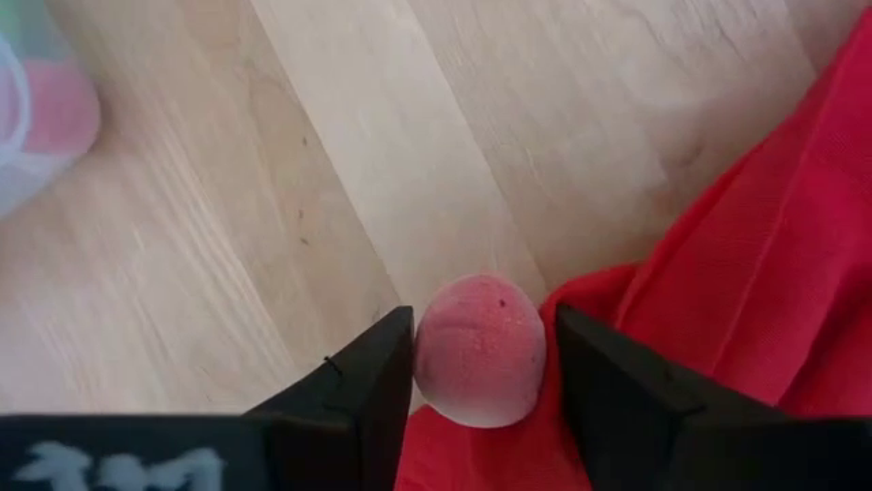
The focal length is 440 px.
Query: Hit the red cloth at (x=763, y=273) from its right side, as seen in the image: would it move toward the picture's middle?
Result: Yes.
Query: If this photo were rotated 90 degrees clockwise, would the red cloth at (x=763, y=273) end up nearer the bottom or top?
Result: Bottom.
